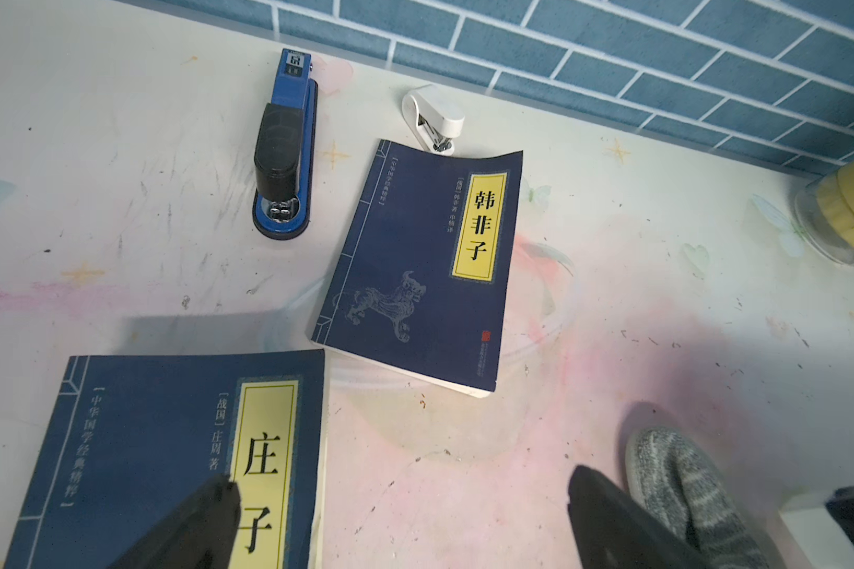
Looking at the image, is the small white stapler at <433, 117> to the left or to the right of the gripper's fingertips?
right
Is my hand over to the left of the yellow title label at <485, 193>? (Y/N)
Y
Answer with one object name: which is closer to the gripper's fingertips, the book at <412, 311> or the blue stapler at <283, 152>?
book
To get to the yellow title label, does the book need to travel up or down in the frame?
up
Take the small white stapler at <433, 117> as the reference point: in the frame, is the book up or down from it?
down
